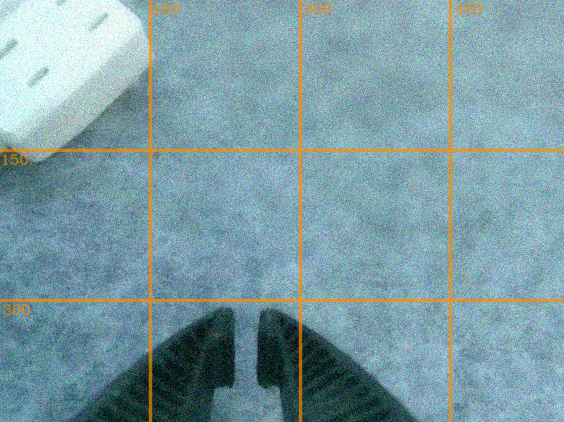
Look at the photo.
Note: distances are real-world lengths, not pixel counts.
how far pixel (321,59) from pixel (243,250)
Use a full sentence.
Taking depth into account, pixel (321,59) and pixel (243,250) are 65 millimetres apart.

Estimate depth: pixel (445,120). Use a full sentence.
The image puts pixel (445,120) at a depth of 150 millimetres.

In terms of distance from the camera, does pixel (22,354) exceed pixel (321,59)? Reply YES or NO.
NO

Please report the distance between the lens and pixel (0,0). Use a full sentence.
From the viewpoint of this photo, pixel (0,0) is 128 millimetres away.

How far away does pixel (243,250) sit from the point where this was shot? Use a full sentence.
The distance from the camera to pixel (243,250) is 136 millimetres.

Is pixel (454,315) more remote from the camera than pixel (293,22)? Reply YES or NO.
NO

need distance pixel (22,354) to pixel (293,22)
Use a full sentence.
The actual distance between pixel (22,354) and pixel (293,22) is close to 125 millimetres.

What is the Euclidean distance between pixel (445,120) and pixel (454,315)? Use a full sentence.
In the real scene, pixel (445,120) and pixel (454,315) are separated by 59 millimetres, point to point.

